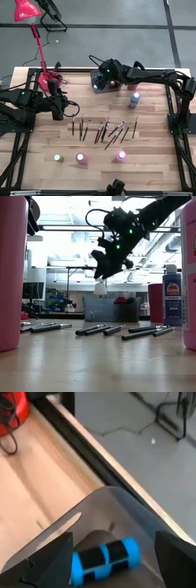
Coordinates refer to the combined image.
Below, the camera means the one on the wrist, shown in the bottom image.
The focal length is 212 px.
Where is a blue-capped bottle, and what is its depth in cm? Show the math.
Pixel: (104, 560)
Edge pixels: (98, 545), (107, 577)
Size in the image = √((107 - 98)² + (577 - 545)²) = 33 px
Actual size ≈ 3.4 cm
Depth = focal length · actual size / size in the image = 212 · 3.4 / 33 = 21.8 cm
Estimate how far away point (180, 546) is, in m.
0.084
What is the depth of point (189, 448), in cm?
159.3
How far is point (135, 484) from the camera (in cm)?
30.6
